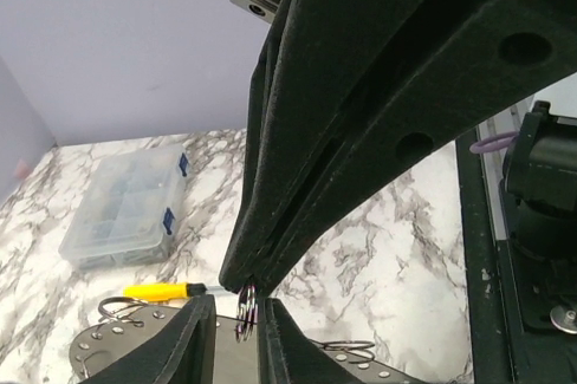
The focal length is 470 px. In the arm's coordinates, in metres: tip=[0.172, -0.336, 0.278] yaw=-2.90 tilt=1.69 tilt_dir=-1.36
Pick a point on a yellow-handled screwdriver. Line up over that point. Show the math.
Yellow-handled screwdriver: pixel (149, 292)
Where the gripper would land: below the image
Gap right in the image ~ -0.183 m
Gap up in the image ~ 0.252 m
Image right, in the arm's axes = (cos(yaw), sin(yaw)) = (cos(-2.90), sin(-2.90)) = (-0.971, -0.239)
Image up, in the arm's axes = (-sin(yaw), cos(yaw)) = (0.239, -0.971)
Move = gap right * image right + gap up * image up = -0.183 * (-0.971, -0.239) + 0.252 * (0.239, -0.971) = (0.238, -0.201) m
New position = tip + move = (0.172, -0.336) + (0.238, -0.201) = (0.410, -0.537) m
Length of the move = sqrt(0.238**2 + (-0.201)**2) = 0.312 m
Lined up before the move (within 0.02 m)? 0.312 >= 0.02, so no
